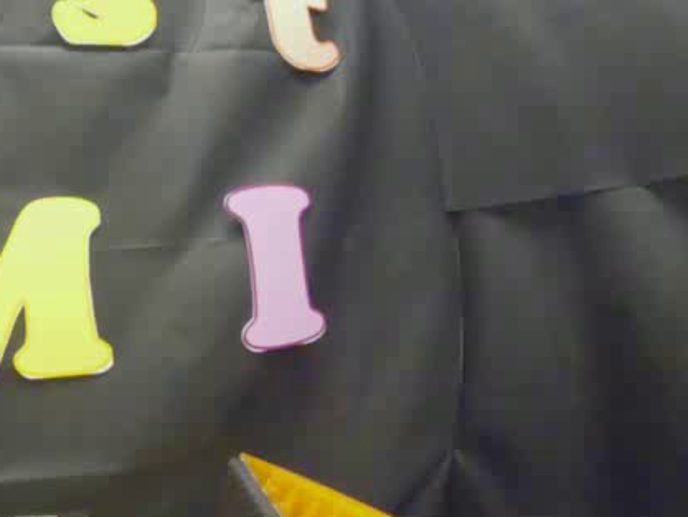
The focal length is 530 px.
Q: Do you think the spot at (27, 405) or the spot at (504, 440) is closer to the camera? Answer in a sentence.
A: Depth-wise, of the spot at (27, 405) and the spot at (504, 440), the nearer is the spot at (27, 405).
Q: How much distance separates the camera from the spot at (395, 342)? Answer in a sentence.
A: The camera sees the spot at (395, 342) at a depth of 102.6 cm.
Q: Estimate the depth separation of the spot at (436, 116) relative to the spot at (348, 248). Answer in a sentence.
A: Compared with the spot at (348, 248), the spot at (436, 116) is farther from the lens by 18.6 cm.
Q: Compute the depth of the spot at (70, 251) in camera coordinates. Answer in a sentence.
A: The estimated depth of the spot at (70, 251) from the camera is 70.6 cm.
Q: Guess how far the spot at (210, 417) is from the lens. Answer in a sentence.
A: Seen from the camera, the spot at (210, 417) lies at a depth of 79.0 cm.
Q: How far off is the spot at (70, 251) from the spot at (27, 405)? Answer in a sentence.
A: The spot at (70, 251) lies at a distance from the spot at (27, 405) of about 27.3 cm.
